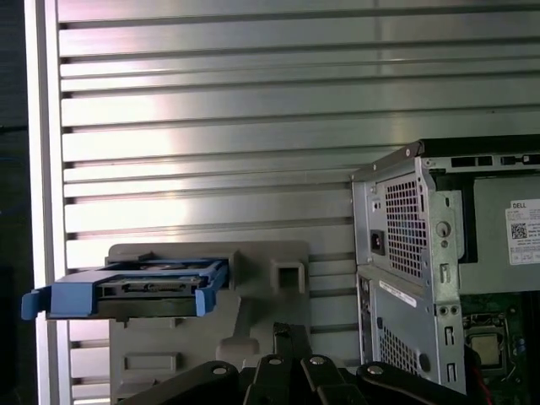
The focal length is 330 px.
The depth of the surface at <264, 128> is 377 mm.
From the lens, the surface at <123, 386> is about 346 mm away.
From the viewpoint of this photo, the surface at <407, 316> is 239 mm away.
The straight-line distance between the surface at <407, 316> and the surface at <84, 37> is 433 mm.
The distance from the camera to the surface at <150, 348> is 355 mm.
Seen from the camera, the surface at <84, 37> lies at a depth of 375 mm.
